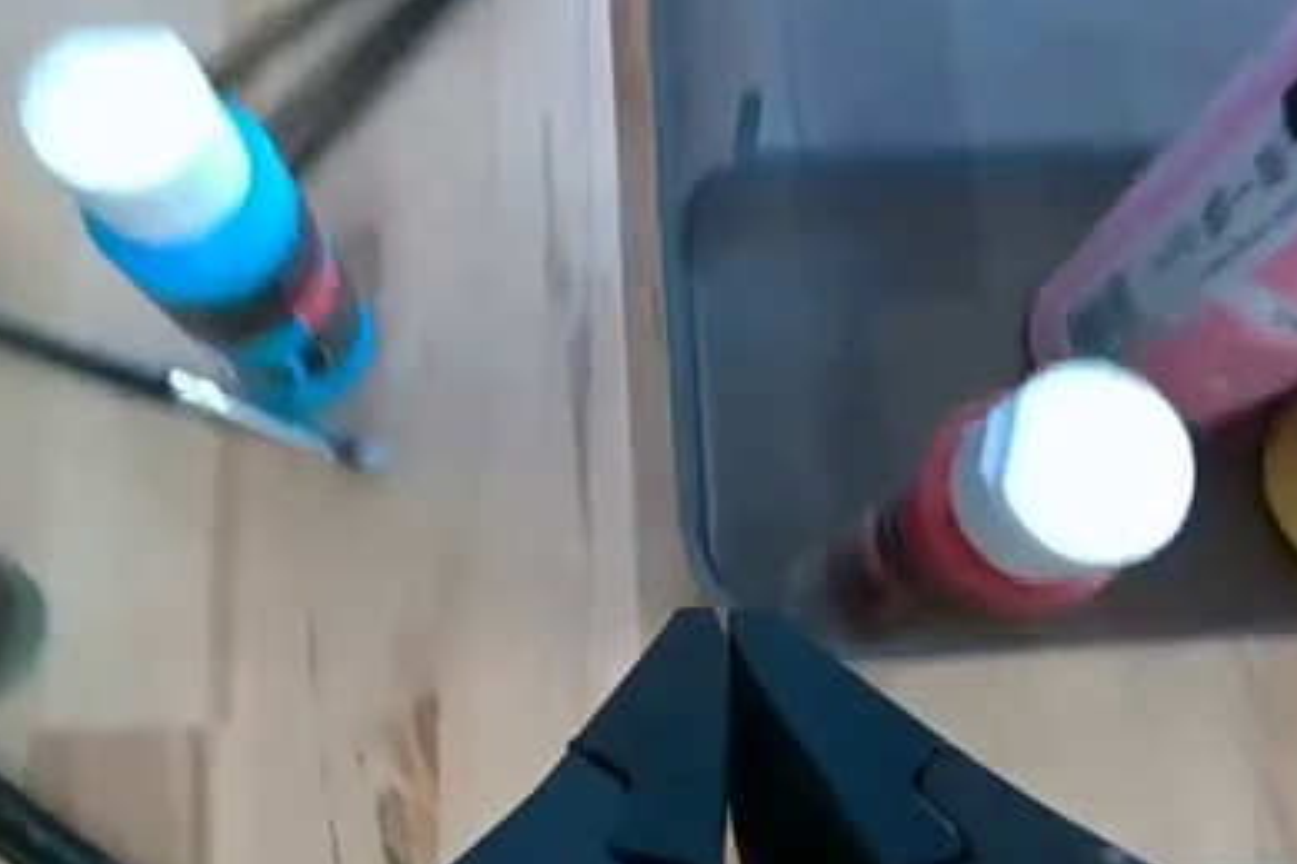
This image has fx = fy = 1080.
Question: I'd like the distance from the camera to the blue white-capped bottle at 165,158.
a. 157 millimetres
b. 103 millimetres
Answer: a

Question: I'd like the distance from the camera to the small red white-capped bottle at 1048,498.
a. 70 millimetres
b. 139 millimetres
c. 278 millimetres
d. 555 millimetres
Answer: b

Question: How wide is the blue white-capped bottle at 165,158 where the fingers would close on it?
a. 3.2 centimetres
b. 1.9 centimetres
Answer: a

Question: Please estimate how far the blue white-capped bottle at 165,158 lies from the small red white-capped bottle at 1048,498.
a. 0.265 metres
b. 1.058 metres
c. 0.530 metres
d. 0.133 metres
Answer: d

